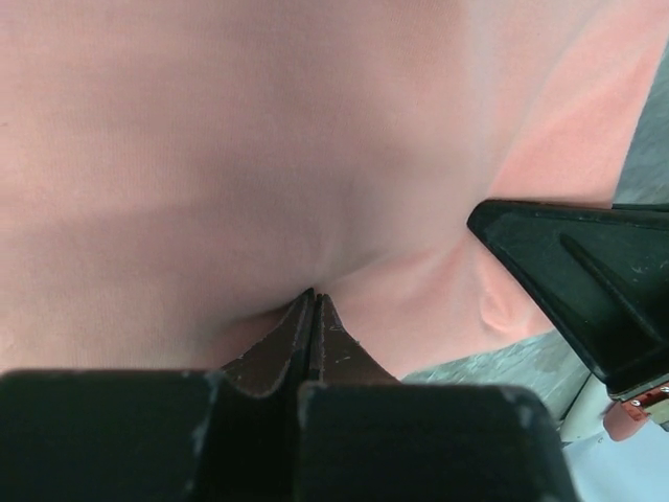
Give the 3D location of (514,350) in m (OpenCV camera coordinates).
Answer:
(0.134, 0.072, 0.300)

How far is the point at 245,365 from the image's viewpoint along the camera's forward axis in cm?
8.2

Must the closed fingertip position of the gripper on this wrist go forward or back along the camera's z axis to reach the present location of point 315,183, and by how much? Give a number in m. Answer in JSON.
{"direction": "back", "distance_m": 0.023}

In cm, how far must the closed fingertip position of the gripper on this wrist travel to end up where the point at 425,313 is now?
6.1

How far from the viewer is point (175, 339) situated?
0.430 ft

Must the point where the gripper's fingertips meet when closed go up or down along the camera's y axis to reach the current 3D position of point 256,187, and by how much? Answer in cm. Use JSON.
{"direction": "up", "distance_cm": 3.7}

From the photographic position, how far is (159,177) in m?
0.104

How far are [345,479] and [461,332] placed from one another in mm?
187

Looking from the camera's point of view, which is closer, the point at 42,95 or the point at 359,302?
the point at 42,95

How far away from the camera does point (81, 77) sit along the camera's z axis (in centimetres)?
8.7

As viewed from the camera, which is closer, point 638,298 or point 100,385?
point 100,385

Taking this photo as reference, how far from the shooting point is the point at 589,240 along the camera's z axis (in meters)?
0.153

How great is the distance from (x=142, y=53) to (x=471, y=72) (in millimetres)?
98

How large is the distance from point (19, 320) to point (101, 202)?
3.9 cm

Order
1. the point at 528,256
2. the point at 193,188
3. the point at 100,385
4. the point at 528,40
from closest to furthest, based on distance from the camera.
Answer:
the point at 100,385
the point at 193,188
the point at 528,40
the point at 528,256

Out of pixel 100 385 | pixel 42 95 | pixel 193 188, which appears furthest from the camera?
pixel 193 188

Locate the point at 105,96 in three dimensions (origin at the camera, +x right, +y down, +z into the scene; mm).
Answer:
(-51, -35, 91)

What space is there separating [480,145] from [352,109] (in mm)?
56

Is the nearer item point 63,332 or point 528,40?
point 63,332

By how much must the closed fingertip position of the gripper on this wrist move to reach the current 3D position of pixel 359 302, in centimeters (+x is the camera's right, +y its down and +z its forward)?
(1.6, 0.2, 1.5)

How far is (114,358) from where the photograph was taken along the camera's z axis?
124 millimetres

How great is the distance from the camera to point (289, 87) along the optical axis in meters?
0.109

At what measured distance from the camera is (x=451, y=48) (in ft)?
0.407

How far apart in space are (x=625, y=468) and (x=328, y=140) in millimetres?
803

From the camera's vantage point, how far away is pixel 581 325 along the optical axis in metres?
0.156

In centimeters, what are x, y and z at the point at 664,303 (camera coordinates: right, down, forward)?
(11.6, 1.8, 14.1)

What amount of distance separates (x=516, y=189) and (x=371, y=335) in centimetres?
8.7
